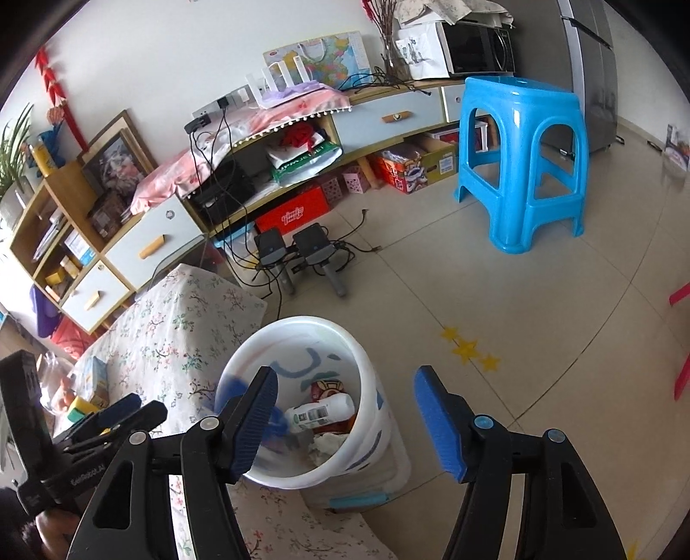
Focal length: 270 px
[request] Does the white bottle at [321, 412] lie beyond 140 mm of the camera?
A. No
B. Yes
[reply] B
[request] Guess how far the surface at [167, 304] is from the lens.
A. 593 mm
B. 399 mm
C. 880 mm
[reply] B
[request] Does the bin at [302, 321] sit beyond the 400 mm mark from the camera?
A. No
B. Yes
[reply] A
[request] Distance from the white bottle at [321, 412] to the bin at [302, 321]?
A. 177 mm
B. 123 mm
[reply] B
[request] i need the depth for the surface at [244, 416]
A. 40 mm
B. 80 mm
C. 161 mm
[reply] B
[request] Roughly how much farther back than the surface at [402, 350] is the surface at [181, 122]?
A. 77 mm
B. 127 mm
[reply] B
